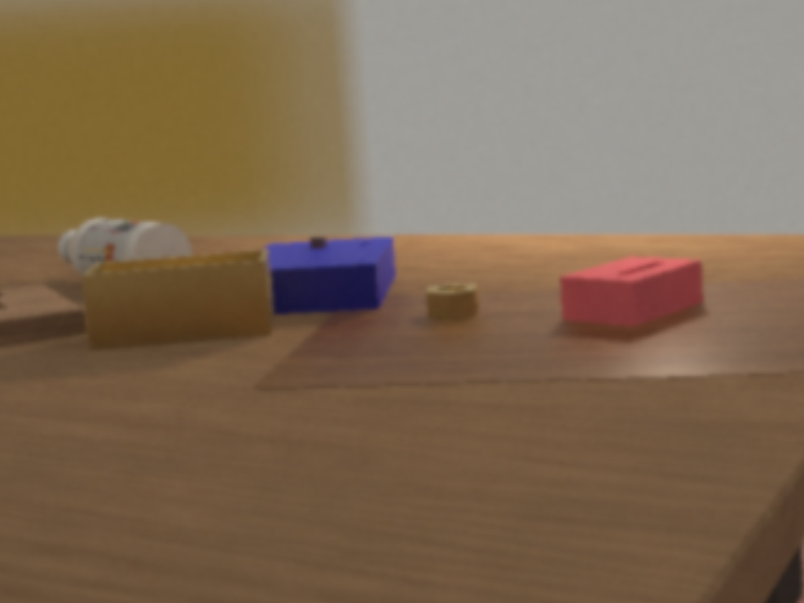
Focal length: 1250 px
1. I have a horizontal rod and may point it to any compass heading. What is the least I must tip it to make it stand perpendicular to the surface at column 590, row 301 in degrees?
0 deg
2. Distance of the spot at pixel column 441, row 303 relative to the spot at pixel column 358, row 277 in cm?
7.5cm
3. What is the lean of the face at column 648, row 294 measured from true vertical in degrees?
0 deg
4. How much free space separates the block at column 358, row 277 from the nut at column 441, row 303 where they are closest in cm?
4.2cm
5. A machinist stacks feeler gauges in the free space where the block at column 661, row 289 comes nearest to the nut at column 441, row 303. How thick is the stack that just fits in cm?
6.2cm
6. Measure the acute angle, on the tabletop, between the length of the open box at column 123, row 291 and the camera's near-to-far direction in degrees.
87 deg
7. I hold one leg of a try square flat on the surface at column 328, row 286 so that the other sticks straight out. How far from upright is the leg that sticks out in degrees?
90 deg
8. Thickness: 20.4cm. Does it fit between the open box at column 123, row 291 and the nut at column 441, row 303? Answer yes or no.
no
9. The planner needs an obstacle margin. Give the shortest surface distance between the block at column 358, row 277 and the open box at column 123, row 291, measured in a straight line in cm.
1.3cm
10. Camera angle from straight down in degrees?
80 deg
